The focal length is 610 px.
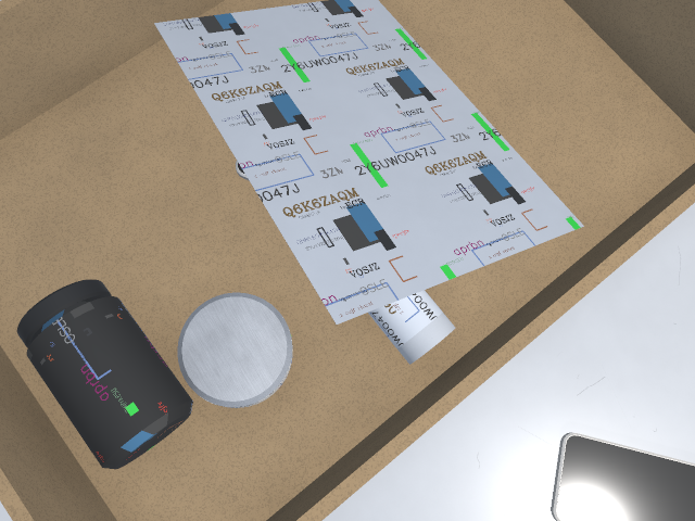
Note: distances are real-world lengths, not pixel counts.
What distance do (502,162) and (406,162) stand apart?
3.08 inches

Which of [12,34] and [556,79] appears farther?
[556,79]

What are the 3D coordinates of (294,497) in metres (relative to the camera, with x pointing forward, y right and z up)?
(0.451, -0.039, -0.176)

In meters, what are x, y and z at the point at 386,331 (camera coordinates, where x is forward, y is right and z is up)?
(0.466, 0.029, -0.054)

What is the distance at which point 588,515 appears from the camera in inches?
18.34

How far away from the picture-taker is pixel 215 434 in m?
0.46

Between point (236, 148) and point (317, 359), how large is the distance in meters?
0.18

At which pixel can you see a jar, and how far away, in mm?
(103, 371), 398 mm

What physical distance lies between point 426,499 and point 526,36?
16.51 inches

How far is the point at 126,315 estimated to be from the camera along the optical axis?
43.5cm

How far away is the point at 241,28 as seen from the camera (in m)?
0.50

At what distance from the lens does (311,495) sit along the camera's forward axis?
1.299 ft

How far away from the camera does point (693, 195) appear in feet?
1.36

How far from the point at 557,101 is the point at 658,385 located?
0.852ft

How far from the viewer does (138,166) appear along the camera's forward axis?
51.2 cm

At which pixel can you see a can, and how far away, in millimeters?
[235,350], 446 millimeters

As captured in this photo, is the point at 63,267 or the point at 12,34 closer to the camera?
the point at 12,34

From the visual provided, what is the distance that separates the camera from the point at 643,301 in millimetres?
521
